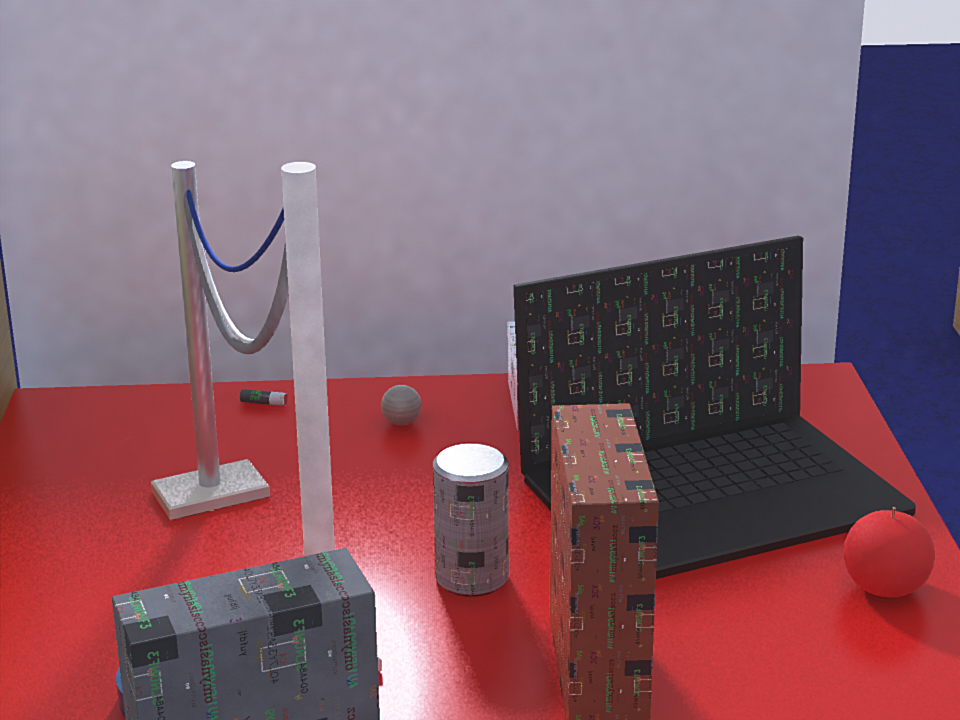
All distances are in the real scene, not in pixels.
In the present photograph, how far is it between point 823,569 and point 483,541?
12.43 inches

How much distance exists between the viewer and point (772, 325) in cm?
179.1

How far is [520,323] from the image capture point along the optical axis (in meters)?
1.676

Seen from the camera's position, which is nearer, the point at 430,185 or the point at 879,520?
the point at 879,520

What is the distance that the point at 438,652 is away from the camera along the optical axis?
1.472m

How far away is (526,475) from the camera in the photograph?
5.664ft

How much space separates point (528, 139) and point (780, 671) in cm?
75.2

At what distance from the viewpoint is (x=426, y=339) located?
2063 mm

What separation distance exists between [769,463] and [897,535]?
0.248 meters

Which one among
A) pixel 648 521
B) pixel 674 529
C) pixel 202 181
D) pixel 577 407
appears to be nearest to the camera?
pixel 648 521

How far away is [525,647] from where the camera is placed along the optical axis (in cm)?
147.7

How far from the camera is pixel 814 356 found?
6.891ft

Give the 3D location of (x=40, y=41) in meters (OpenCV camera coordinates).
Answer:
(-0.474, -0.344, 1.889)

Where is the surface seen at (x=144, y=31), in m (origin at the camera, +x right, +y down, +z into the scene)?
(-0.362, -0.355, 1.891)

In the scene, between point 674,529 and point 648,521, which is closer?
point 648,521

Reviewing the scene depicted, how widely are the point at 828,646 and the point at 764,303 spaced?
426 mm

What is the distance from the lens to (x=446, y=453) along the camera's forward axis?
1.534 m
